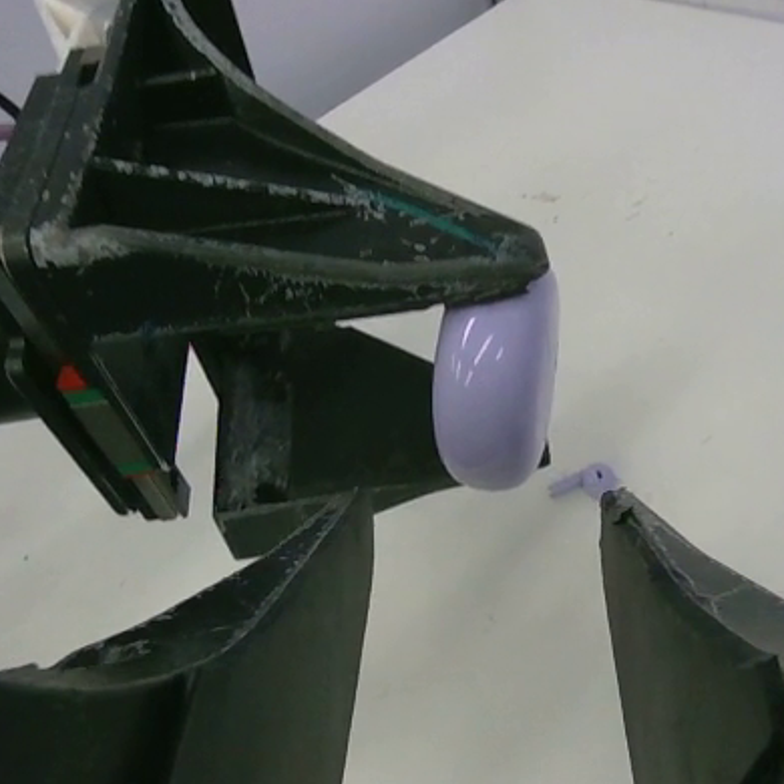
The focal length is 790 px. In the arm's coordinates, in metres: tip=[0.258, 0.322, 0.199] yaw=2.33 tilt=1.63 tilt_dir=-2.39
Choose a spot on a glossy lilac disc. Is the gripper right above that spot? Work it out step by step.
Glossy lilac disc: pixel (499, 348)
Going straight down, the gripper lands at: (486, 505)
Error right in the image ≈ 0.007 m
Error up in the image ≈ 0.012 m
Image right, in the arm's axes = (cos(yaw), sin(yaw)) = (cos(2.33), sin(2.33)) = (-0.688, 0.725)
Image up, in the arm's axes = (-sin(yaw), cos(yaw)) = (-0.725, -0.688)
Move = error right × image right + error up × image up = 0.007 × (-0.688, 0.725) + 0.012 × (-0.725, -0.688) = (-0.014, -0.003) m
New position = tip + move = (0.258, 0.322) + (-0.014, -0.003) = (0.244, 0.319) m
Length of the move = √((-0.014)² + (-0.003)²) = 0.014 m
Lined up (within 0.02 m)? 0.014 < 0.02, so yes
